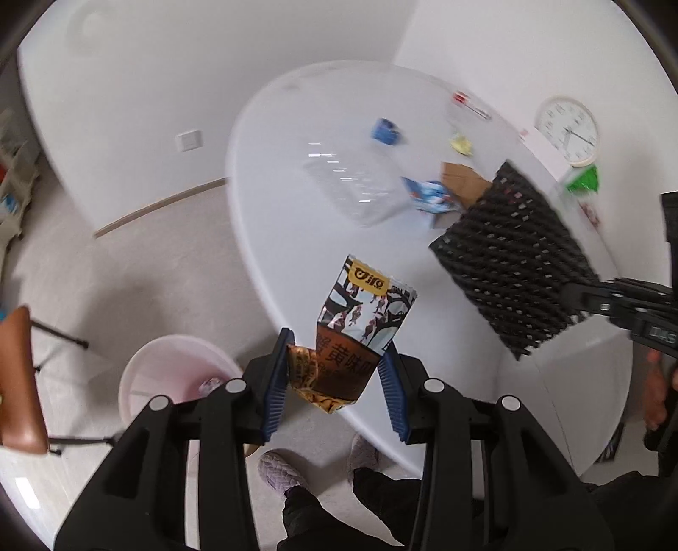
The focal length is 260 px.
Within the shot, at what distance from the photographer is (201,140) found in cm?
94.5

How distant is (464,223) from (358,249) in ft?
0.384

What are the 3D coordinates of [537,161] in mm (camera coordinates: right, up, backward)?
(678, 382, -612)

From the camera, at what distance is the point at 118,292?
2.815 feet

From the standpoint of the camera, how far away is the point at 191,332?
0.880 m

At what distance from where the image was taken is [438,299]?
0.855 feet

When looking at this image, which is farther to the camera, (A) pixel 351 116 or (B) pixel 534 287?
(A) pixel 351 116

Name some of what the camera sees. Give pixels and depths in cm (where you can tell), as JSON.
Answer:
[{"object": "pale pink bin", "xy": [170, 373], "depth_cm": 44.6}, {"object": "snack wrapper", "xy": [360, 322], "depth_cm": 9.6}, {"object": "wall clock", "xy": [568, 129]}, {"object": "brown chair", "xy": [19, 382]}]

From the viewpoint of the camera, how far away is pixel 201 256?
3.385 feet

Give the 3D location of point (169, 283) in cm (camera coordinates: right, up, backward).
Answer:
(-69.2, -3.2, -93.9)

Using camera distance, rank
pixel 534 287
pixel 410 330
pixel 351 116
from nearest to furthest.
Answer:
pixel 534 287 < pixel 410 330 < pixel 351 116

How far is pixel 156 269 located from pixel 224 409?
1159 mm

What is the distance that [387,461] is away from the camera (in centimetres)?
77.1

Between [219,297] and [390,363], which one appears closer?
[390,363]

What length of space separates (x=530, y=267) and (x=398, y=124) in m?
0.392

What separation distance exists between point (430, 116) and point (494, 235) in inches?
19.19

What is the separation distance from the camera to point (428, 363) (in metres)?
0.225

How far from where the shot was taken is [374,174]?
0.332 metres
